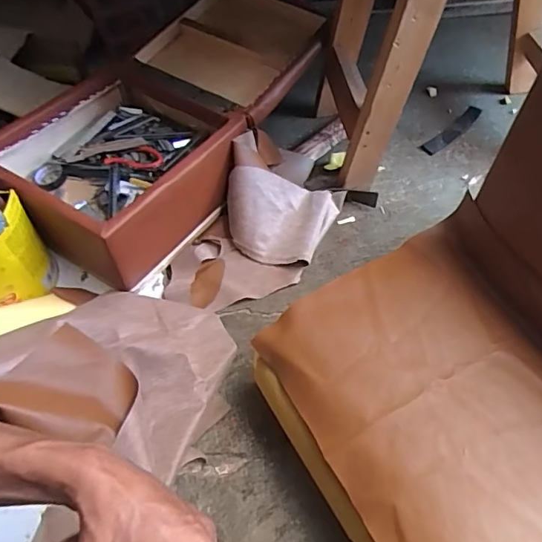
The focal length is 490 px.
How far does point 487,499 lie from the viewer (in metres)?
0.429

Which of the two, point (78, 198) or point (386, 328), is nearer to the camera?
point (386, 328)

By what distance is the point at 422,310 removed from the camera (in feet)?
1.768

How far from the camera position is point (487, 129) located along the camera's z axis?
33.97 inches

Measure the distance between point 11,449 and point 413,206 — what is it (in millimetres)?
631

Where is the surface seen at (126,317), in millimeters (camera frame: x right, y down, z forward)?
(-180, 57, 669)

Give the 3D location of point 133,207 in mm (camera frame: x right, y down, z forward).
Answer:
(-168, -82, 643)

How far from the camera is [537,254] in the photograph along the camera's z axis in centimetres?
50.0

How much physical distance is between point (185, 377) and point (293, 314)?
0.181 meters

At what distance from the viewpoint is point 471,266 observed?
0.570 meters

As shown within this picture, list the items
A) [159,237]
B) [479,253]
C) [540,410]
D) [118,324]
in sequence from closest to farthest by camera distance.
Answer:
[540,410], [479,253], [118,324], [159,237]

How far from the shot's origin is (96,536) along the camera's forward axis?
0.339m

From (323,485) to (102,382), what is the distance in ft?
0.953

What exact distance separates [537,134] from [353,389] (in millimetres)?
327

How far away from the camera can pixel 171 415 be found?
0.632 meters

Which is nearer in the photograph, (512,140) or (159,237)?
(512,140)

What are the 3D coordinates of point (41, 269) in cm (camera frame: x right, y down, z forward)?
(-30.2, -0.6, 71.8)

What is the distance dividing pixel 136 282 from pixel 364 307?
343 mm

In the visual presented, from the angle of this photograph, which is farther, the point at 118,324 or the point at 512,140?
the point at 118,324

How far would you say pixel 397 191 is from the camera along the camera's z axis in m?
0.812

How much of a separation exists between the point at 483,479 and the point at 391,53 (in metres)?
0.502

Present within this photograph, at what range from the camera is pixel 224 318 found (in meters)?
0.721

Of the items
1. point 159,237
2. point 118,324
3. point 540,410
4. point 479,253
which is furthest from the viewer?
point 159,237
